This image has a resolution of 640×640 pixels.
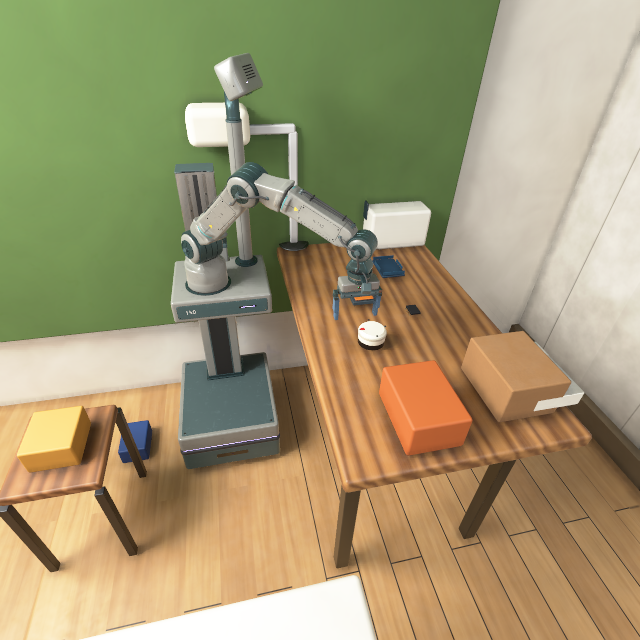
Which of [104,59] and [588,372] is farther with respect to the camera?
[588,372]

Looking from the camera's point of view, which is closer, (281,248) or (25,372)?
(281,248)

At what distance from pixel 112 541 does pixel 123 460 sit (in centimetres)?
35.7

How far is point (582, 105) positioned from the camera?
1.86 meters

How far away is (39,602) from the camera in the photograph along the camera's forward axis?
1.48 m

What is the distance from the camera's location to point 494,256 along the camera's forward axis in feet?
7.49

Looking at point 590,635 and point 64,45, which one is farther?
point 590,635

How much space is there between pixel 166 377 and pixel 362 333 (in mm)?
1408

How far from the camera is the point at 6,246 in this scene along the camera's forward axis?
1.64 m

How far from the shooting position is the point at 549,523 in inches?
69.46

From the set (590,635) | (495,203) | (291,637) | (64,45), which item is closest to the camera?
(291,637)

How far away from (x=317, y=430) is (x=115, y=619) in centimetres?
108.0

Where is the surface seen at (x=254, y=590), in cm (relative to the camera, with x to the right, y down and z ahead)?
(-24.3, 100.3, 153.3)

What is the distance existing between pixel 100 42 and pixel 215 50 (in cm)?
35.8

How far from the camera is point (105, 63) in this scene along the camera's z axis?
1359mm

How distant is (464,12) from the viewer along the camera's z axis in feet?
4.90

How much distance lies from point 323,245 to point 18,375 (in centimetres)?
166.3

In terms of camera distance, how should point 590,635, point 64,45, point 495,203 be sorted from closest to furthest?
point 64,45
point 590,635
point 495,203

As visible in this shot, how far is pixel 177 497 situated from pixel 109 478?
33.9 cm

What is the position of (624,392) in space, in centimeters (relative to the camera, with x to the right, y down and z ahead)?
(145.2, 34.6, 197.3)

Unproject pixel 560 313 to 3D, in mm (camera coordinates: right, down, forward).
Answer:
(1344, -36, 2311)

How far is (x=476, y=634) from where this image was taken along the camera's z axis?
144.6 centimetres

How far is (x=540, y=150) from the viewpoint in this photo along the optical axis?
1.95m
